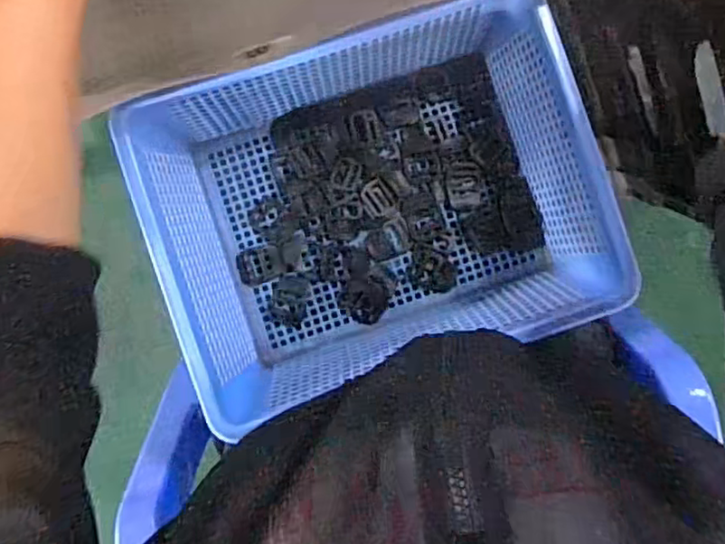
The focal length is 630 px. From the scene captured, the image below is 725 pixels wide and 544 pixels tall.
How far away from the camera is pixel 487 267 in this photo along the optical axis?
0.524 m

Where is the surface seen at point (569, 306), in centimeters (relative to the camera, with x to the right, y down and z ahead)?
(14.0, 2.3, 42.9)

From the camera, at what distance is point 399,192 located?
51.3 centimetres

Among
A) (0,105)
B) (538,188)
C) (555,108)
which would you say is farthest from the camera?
(538,188)

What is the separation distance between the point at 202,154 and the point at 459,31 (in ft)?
0.743

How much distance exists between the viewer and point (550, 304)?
1.469ft

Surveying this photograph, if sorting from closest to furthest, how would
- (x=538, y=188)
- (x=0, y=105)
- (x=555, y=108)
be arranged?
(x=0, y=105) → (x=555, y=108) → (x=538, y=188)

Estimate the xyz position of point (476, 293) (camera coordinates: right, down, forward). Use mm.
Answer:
(94, 17, 521)

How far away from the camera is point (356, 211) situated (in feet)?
1.682

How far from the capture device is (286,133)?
1.667 feet

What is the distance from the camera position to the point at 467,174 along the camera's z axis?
516 mm

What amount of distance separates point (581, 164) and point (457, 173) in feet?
0.369

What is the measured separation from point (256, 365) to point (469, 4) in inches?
12.48

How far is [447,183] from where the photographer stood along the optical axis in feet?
1.687

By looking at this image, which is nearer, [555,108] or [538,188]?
[555,108]

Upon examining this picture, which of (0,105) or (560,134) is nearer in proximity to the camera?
(0,105)

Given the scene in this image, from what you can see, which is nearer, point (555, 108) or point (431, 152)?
point (555, 108)

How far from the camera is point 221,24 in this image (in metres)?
0.364

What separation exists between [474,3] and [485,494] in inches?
12.90

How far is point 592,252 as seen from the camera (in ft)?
1.495

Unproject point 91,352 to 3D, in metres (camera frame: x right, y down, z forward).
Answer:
(-0.132, 0.039, 0.317)

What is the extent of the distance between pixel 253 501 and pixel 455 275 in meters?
0.295

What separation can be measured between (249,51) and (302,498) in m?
0.244
